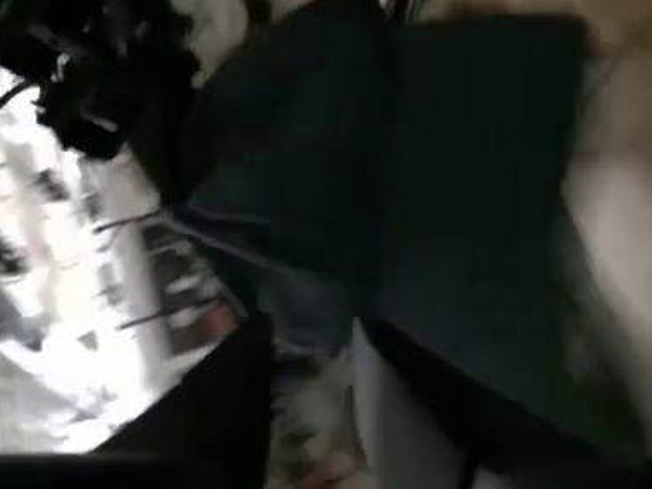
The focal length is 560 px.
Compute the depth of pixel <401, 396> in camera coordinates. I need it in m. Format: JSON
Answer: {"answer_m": 0.08}
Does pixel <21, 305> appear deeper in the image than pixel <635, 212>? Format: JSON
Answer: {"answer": true}
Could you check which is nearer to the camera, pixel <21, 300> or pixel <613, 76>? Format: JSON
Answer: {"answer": "pixel <613, 76>"}
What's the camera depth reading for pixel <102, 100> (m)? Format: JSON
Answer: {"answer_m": 0.30}
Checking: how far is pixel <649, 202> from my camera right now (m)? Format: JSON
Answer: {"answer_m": 0.51}
